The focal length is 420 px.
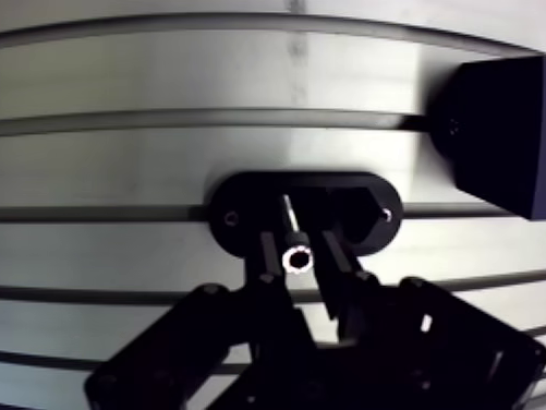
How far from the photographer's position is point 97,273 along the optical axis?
21.8 centimetres

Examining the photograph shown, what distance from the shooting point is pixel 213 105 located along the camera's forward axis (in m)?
0.205

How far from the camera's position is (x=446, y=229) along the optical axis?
0.789 ft

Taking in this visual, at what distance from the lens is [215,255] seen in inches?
8.85

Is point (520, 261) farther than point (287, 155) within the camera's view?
Yes

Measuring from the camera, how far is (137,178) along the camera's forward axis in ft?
0.686

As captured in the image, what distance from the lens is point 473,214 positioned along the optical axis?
24.5 centimetres

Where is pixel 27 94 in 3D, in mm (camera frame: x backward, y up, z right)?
(-189, 60, -128)

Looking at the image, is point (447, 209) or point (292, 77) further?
point (447, 209)

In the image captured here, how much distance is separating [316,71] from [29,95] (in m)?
0.152

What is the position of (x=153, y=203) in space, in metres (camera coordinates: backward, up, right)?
(-0.213, 0.001, -0.063)

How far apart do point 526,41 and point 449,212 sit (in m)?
0.124

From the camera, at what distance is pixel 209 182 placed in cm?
21.5

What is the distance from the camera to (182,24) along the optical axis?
0.199 metres

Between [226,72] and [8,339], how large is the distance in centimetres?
21.4

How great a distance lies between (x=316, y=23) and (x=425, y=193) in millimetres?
113

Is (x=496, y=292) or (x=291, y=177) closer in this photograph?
(x=291, y=177)

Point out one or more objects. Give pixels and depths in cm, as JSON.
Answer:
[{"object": "black oval plate", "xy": [243, 196], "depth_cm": 21.0}, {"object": "slotted aluminium table", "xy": [91, 142], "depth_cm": 20.1}]
